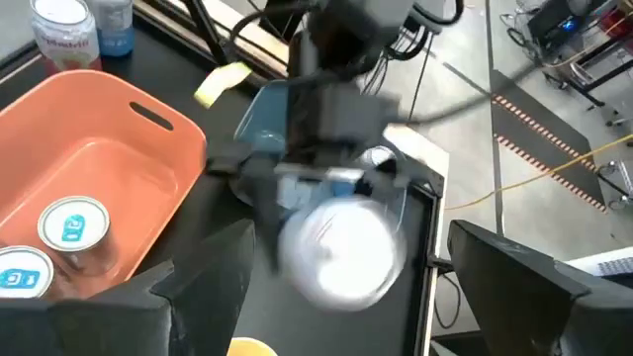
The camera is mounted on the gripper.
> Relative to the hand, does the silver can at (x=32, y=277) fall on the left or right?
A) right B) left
B
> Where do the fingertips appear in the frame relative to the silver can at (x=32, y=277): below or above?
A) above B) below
A
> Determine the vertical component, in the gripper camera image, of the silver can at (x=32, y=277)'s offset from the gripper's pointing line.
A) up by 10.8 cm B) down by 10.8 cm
B
